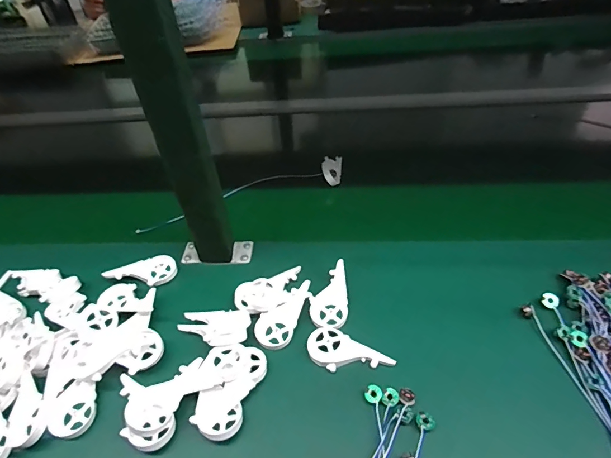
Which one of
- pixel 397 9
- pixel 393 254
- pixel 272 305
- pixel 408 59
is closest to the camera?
pixel 272 305

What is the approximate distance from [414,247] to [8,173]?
5.513 ft

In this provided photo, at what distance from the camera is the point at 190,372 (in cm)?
41.5

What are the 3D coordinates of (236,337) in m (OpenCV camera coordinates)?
(-0.079, 0.122, 0.430)

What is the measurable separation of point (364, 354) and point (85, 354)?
1.007 feet

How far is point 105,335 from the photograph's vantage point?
0.435m

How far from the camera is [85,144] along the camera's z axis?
1505 mm

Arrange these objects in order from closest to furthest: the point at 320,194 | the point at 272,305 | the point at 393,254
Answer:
the point at 272,305 < the point at 393,254 < the point at 320,194

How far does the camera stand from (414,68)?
132.3 centimetres

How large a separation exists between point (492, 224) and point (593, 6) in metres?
1.038

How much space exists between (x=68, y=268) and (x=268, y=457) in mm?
383

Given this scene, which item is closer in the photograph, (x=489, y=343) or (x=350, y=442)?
(x=350, y=442)

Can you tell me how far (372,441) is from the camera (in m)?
0.367

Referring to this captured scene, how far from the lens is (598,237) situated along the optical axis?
0.542 metres

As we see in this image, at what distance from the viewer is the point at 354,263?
0.514m

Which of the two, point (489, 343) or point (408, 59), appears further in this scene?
point (408, 59)

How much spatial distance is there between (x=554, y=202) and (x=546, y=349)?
0.254 meters

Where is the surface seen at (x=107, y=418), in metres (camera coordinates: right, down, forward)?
(-0.209, 0.200, 0.395)

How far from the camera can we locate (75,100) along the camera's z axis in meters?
1.253

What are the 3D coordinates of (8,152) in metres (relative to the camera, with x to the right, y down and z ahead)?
(-1.190, -0.304, 1.484)

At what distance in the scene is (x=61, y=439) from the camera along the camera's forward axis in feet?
1.247

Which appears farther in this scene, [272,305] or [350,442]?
[272,305]

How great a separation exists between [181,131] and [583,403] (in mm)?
492
